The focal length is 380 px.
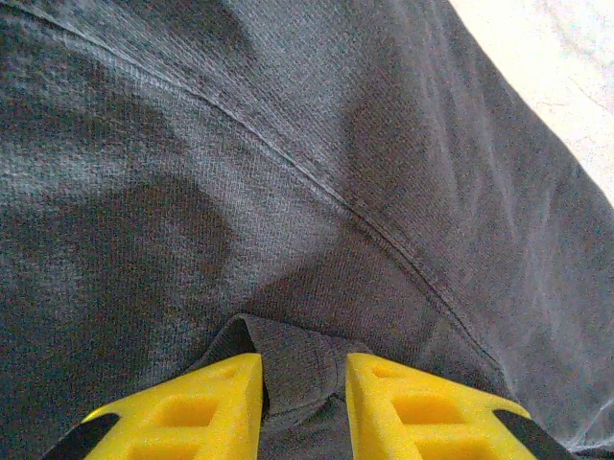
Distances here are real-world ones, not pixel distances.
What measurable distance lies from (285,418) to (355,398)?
30mm

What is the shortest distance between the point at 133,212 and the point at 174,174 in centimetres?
1.3

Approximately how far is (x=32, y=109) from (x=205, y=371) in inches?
2.49

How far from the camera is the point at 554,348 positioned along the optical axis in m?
0.187

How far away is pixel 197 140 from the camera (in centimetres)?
8.8

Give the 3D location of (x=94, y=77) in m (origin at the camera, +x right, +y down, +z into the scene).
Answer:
(-0.042, -0.031, 0.076)

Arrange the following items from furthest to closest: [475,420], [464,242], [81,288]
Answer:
[464,242], [81,288], [475,420]

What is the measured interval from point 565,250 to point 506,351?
0.059m

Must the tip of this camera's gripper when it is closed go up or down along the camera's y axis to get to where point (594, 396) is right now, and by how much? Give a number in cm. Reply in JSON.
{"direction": "down", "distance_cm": 6.0}

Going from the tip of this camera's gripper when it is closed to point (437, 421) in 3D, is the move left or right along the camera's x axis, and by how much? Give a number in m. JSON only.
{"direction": "right", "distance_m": 0.025}

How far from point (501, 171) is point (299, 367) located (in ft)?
0.357

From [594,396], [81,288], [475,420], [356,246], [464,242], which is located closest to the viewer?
[475,420]

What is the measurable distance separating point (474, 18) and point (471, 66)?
1.5 cm

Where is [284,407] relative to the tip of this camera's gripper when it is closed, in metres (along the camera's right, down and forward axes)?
(-0.005, 0.010, 0.002)

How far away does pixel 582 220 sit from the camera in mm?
181

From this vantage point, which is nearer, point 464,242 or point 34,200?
point 34,200

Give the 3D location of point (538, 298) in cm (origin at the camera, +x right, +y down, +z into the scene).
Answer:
(10.9, 3.1, 17.2)

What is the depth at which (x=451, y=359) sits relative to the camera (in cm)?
14.0

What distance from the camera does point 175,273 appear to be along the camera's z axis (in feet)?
0.305

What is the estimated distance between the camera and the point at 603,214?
185 mm

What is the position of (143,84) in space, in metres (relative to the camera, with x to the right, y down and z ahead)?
(-0.034, -0.031, 0.079)

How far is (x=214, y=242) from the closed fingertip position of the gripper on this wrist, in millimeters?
40

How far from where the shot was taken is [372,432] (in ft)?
0.211

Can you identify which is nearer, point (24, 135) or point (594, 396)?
point (24, 135)

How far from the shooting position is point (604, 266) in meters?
0.196

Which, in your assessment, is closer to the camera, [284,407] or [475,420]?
[475,420]

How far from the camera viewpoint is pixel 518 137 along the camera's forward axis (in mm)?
147
